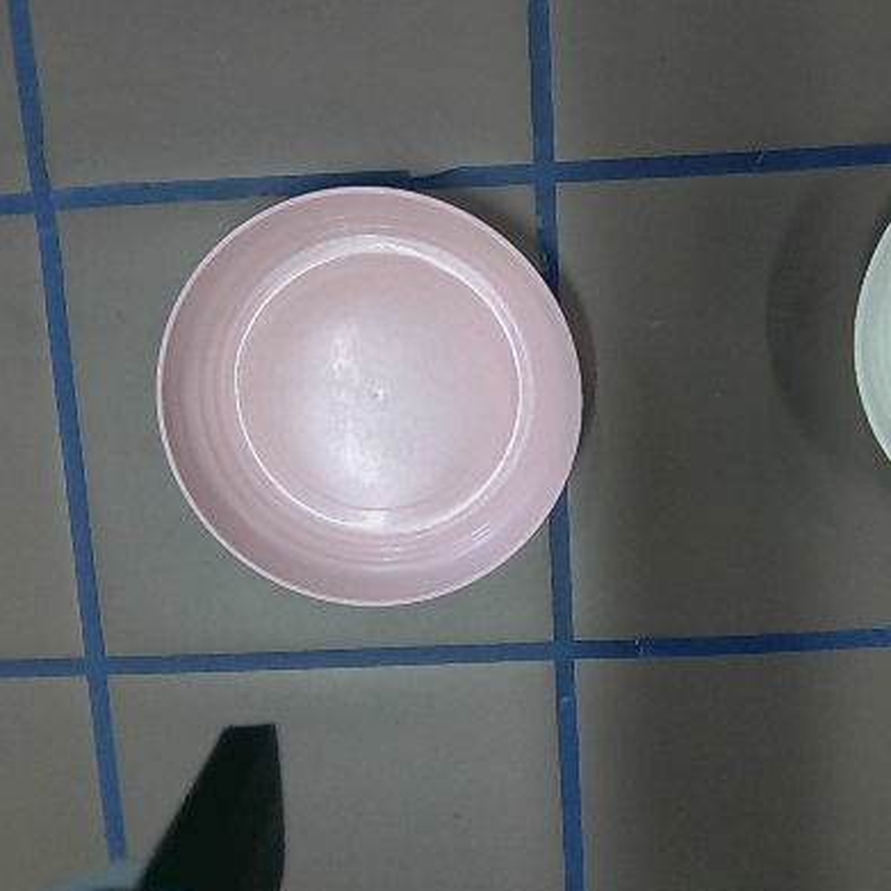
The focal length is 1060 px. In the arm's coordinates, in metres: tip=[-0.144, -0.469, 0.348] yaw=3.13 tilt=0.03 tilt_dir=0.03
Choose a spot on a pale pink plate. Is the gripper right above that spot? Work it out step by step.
Pale pink plate: pixel (368, 370)
Where the gripper would land: (565, 399)
Gap right in the picture ≈ -0.097 m
Gap up in the picture ≈ 0.015 m
Picture right, in the arm's axes = (cos(yaw), sin(yaw)) = (cos(3.13), sin(3.13)) = (-1.000, 0.012)
Picture up, in the arm's axes = (-sin(yaw), cos(yaw)) = (-0.012, -1.000)
Move = gap right * picture right + gap up * picture up = -0.097 * (-1.000, 0.012) + 0.015 * (-0.012, -1.000) = (0.097, -0.016) m
Goal = tip + move = (-0.144, -0.469) + (0.097, -0.016) = (-0.047, -0.485) m
Distance to move = sqrt(0.097^2 + (-0.016)^2) = 0.098 m
Lined up (within 0.02 m)? 0.098 >= 0.02, so no
